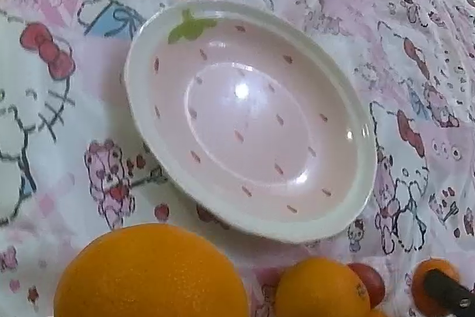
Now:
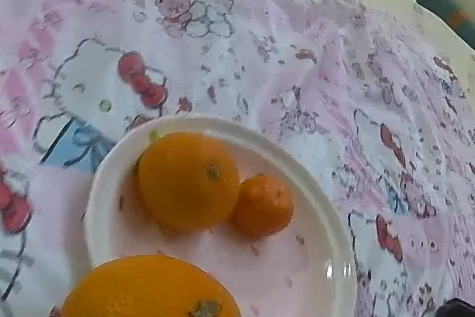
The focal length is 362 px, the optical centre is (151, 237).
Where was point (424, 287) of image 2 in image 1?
[447, 190]
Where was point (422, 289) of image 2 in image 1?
[445, 192]
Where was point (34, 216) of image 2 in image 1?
[77, 69]
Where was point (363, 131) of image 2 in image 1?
[387, 41]
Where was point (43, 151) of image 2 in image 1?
[85, 25]
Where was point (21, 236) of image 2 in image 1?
[65, 82]
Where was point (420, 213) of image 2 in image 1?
[443, 122]
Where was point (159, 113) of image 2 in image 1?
[190, 0]
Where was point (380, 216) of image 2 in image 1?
[401, 112]
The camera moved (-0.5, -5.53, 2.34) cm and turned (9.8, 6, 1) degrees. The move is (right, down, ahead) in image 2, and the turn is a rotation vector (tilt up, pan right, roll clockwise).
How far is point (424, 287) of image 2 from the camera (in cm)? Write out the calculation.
Same point in image 1: (447, 190)
Lens distortion: too large to triangulate
Estimated depth: about 29.6 cm
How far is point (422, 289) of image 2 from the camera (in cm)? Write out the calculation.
Same point in image 1: (445, 192)
Lens distortion: too large to triangulate
Estimated depth: about 29.5 cm
